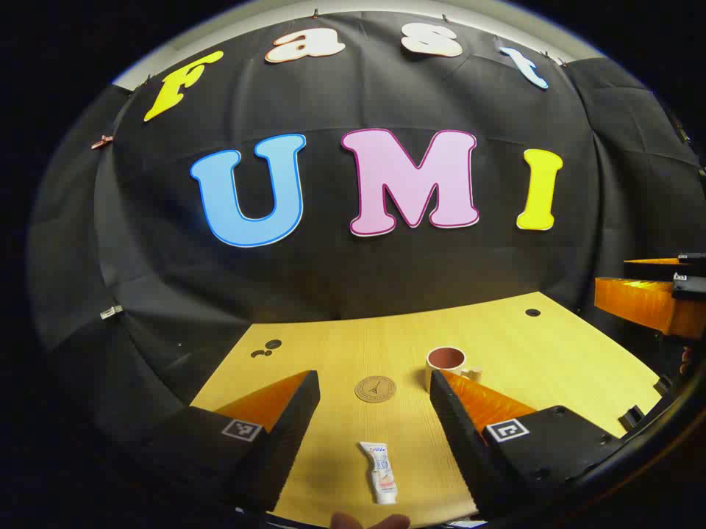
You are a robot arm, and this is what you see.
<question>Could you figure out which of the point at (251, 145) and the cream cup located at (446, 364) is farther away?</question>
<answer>the point at (251, 145)</answer>
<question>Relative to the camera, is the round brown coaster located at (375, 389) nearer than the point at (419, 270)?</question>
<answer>yes</answer>
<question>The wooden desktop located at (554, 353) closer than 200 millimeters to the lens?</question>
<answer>no</answer>
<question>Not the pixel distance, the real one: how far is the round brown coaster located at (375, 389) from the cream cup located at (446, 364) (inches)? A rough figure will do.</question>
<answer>7 inches</answer>
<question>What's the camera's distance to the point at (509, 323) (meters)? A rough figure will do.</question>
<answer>0.58 meters</answer>
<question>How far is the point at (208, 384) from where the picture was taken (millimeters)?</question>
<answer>480 millimeters</answer>
